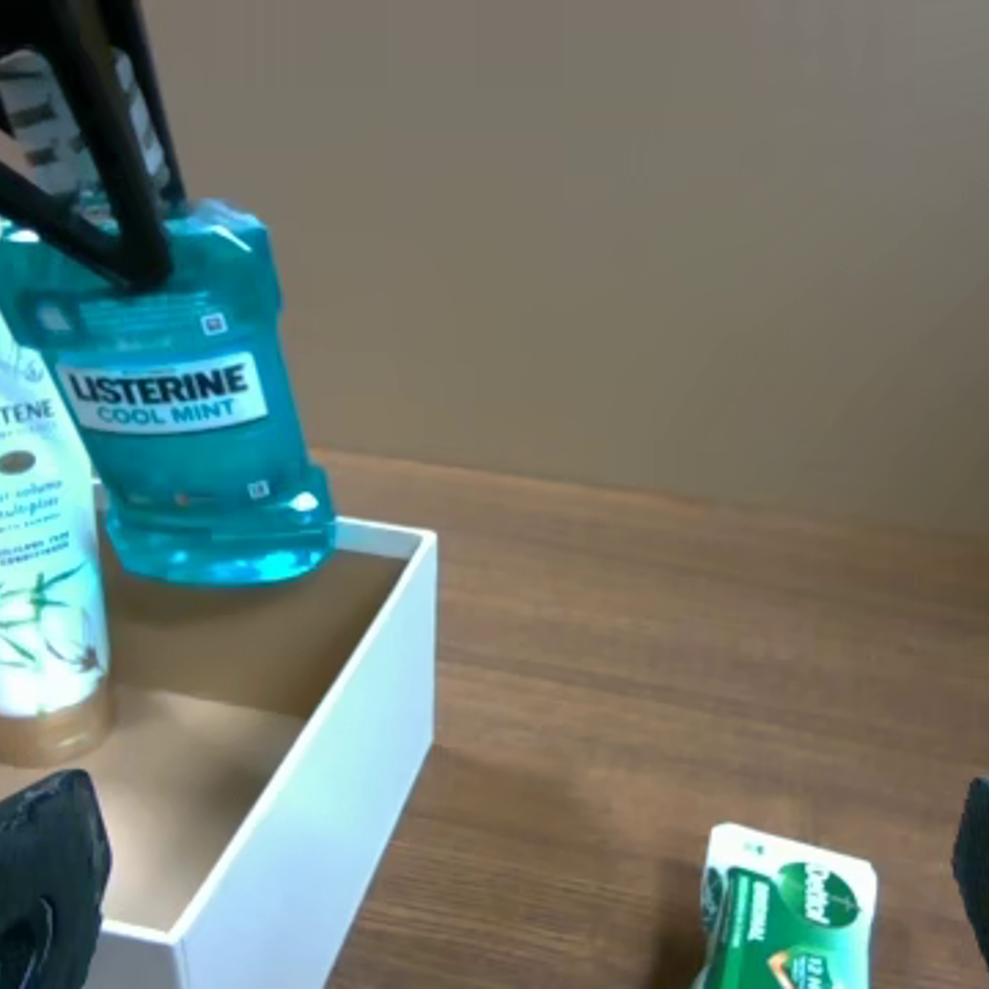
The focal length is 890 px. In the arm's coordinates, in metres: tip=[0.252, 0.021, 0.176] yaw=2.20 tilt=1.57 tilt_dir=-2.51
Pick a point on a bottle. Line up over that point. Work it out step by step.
Bottle: pixel (179, 413)
Going straight down, the gripper lands: below the picture
Error right in the picture ≈ -0.112 m
Error up in the picture ≈ 0.178 m
Picture right, in the arm's axes = (cos(yaw), sin(yaw)) = (cos(2.20), sin(2.20)) = (-0.589, 0.808)
Picture up, in the arm's axes = (-sin(yaw), cos(yaw)) = (-0.808, -0.589)
Move = error right × picture right + error up × picture up = -0.112 × (-0.589, 0.808) + 0.178 × (-0.808, -0.589) = (-0.078, -0.195) m
Target = tip + move = (0.252, 0.021) + (-0.078, -0.195) = (0.174, -0.174) m
Length of the move = √((-0.078)² + (-0.195)²) = 0.210 m
Lined up already (within 0.02 m)? 0.210 ≥ 0.02, so no
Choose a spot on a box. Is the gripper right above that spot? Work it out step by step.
Box: pixel (372, 743)
Going straight down, the gripper lands: below the picture
Error right in the picture ≈ -0.050 m
Error up in the picture ≈ 0.154 m
Picture right, in the arm's axes = (cos(yaw), sin(yaw)) = (cos(2.20), sin(2.20)) = (-0.589, 0.808)
Picture up, in the arm's axes = (-sin(yaw), cos(yaw)) = (-0.808, -0.589)
Move = error right × picture right + error up × picture up = -0.050 × (-0.589, 0.808) + 0.154 × (-0.808, -0.589) = (-0.095, -0.131) m
Target = tip + move = (0.252, 0.021) + (-0.095, -0.131) = (0.157, -0.110) m
Length of the move = √((-0.095)² + (-0.131)²) = 0.162 m
Lined up (within 0.02 m)? 0.162 ≥ 0.02, so no
